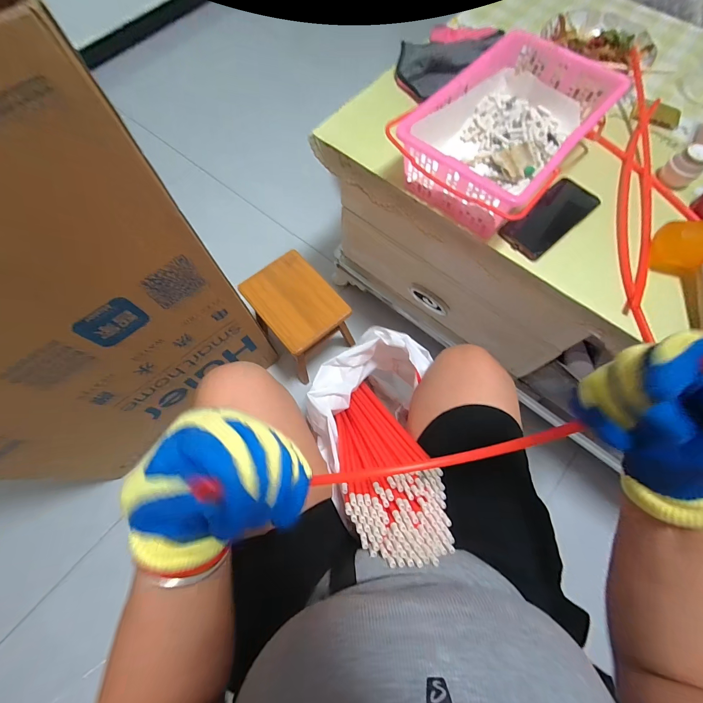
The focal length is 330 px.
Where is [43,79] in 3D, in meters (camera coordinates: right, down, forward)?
(-0.249, -0.220, 0.263)

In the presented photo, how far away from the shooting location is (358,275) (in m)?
0.931

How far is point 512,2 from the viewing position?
71.3 cm

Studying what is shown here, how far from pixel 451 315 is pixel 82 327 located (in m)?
0.704

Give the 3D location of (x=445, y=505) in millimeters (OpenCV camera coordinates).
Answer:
(124, 204, 430)

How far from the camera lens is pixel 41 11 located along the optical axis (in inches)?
9.47

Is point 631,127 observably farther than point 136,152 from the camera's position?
Yes

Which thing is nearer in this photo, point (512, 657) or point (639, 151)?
point (512, 657)

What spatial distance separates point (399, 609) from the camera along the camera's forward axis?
0.252 metres

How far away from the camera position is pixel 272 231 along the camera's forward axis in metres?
1.110

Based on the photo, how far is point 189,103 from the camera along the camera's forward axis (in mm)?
1528

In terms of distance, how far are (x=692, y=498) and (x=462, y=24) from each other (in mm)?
981

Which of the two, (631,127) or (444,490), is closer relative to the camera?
(444,490)

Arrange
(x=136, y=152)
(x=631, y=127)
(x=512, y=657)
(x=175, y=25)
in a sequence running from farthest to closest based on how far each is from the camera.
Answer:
1. (x=175, y=25)
2. (x=631, y=127)
3. (x=136, y=152)
4. (x=512, y=657)

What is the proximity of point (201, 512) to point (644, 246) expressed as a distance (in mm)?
662

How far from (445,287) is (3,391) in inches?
31.59

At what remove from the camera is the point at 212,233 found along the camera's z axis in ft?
3.393

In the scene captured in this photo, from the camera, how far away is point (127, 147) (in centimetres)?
33.8

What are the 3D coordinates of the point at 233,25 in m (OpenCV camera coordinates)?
(-0.530, -1.467, 1.466)

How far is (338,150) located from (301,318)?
1.115 ft

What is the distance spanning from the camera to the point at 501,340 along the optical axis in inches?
29.71

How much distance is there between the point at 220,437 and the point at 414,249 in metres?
0.614

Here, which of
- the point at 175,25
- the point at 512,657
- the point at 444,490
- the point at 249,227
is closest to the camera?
the point at 512,657
